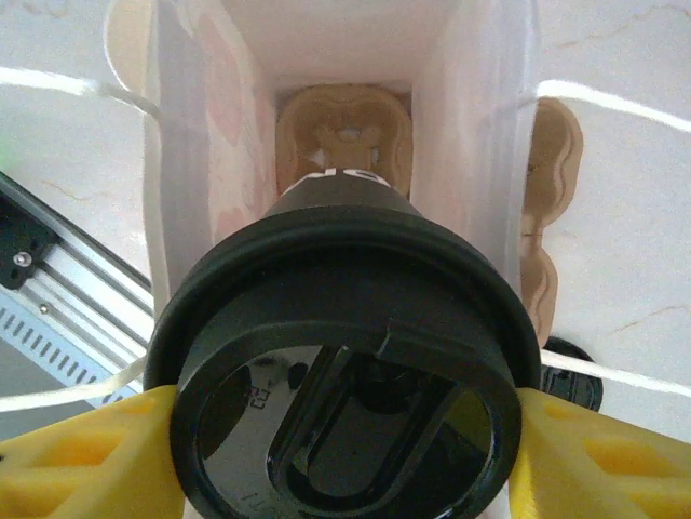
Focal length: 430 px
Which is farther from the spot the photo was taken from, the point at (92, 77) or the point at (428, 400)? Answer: That's the point at (92, 77).
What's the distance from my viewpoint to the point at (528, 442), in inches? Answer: It's 3.1 in away.
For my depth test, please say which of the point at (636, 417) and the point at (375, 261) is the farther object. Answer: I'd go with the point at (636, 417).
